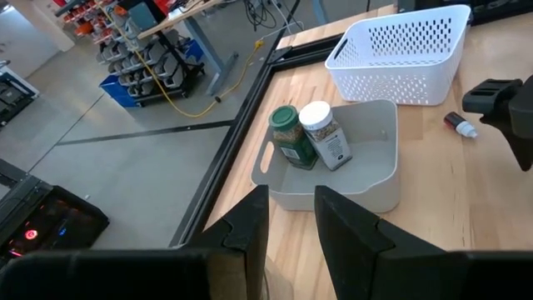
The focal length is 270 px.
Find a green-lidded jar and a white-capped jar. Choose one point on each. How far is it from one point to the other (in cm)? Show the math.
Green-lidded jar: pixel (291, 138), depth ≈ 39.5 cm
White-capped jar: pixel (321, 125), depth ≈ 36.0 cm
Offset in the image plane ≈ 3.9 cm
Depth offset = 39.5 - 36.0 = 3.5 cm
Total distance = √(offset in the image plane² + depth offset²) = √(3.9² + 3.5²) = 5.2 cm
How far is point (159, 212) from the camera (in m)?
1.966
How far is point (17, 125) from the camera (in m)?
5.114
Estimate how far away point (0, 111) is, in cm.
491.4
